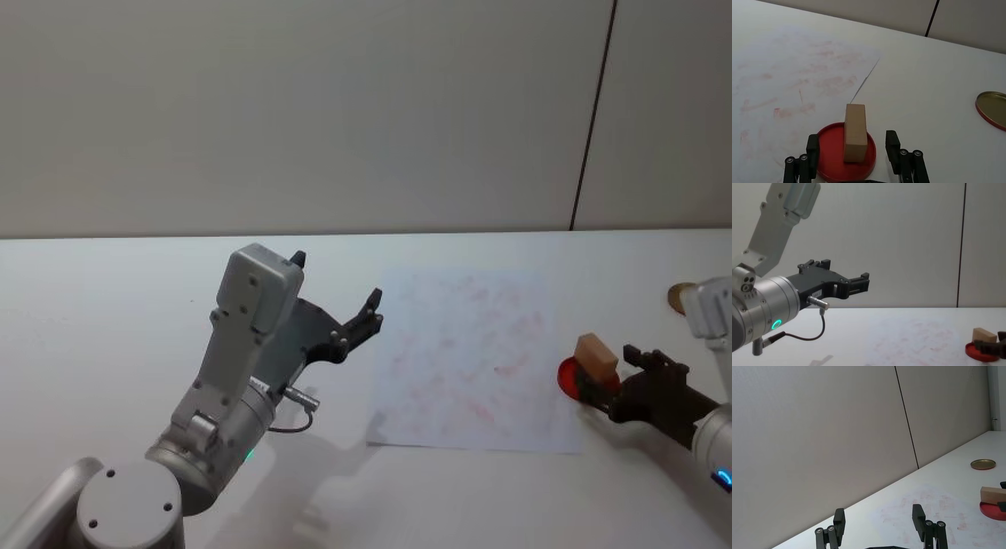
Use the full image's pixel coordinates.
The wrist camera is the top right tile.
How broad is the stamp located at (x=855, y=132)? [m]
0.020 m

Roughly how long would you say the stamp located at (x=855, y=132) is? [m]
0.056 m

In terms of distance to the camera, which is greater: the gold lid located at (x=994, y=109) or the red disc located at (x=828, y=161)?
The gold lid

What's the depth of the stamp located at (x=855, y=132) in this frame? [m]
0.180 m

